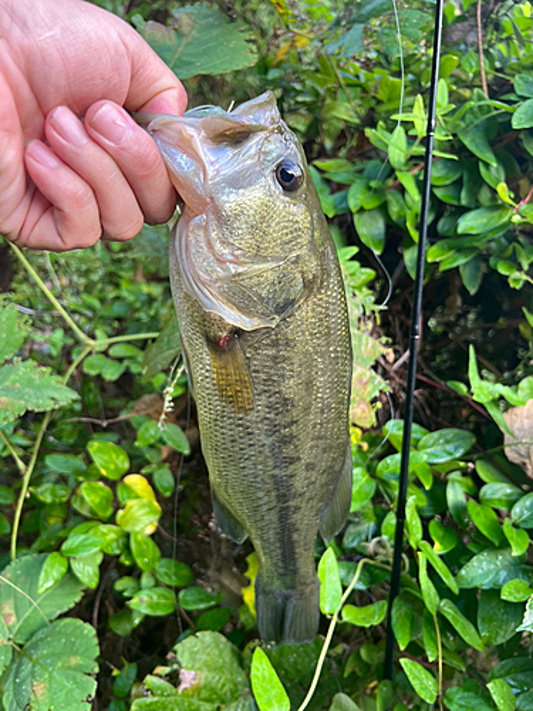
Judging by the image, how wide do you think the vine stem @ [34, 457] is? Measure in centimetres. Return JSON.
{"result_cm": 0.4}
How far away from the viewer does the vine stem @ [34, 457] sit? Measure in centimetres. Return JSON.
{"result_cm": 39.3}
